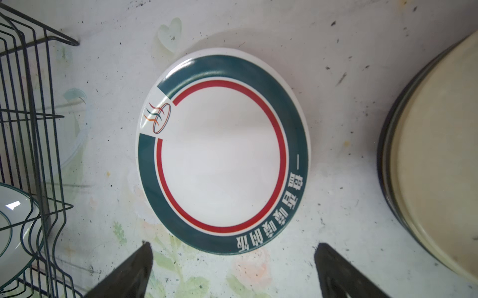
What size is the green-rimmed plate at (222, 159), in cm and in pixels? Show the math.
Actual size ~ 17.6 cm
Edge pixels: (223, 48), (223, 254)
Apparent size = 254 - 48 = 206 px
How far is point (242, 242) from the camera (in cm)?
15.7
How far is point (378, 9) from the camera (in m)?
0.13
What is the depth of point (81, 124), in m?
0.25
